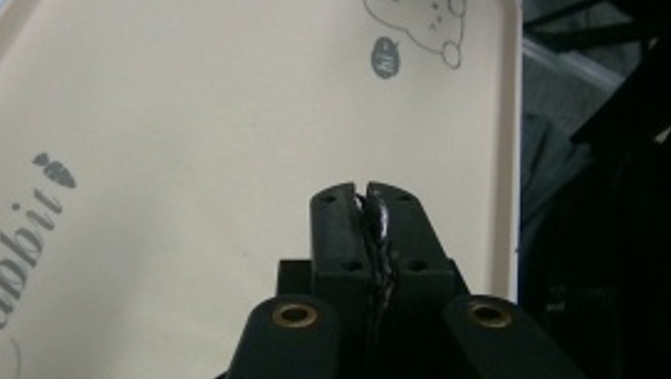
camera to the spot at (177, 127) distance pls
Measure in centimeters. 24.6 cm.
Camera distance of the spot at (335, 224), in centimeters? 9.8 cm.
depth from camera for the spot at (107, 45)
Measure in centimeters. 25.0 cm.
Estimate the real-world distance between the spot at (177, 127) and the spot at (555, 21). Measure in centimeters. 143.2 cm.
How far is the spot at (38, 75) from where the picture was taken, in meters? 0.229 m.
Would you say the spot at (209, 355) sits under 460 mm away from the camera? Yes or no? Yes.
